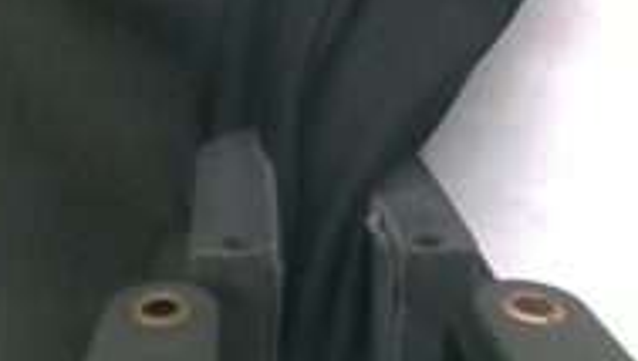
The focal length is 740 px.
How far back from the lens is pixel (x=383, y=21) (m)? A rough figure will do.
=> Approximately 0.11 metres
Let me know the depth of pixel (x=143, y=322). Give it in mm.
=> Approximately 68 millimetres
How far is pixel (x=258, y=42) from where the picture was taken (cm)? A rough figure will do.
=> Approximately 12 centimetres
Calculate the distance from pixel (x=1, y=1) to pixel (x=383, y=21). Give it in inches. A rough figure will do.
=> Approximately 4 inches
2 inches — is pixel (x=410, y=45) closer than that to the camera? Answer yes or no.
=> No
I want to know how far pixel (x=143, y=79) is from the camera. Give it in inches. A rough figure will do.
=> Approximately 6 inches
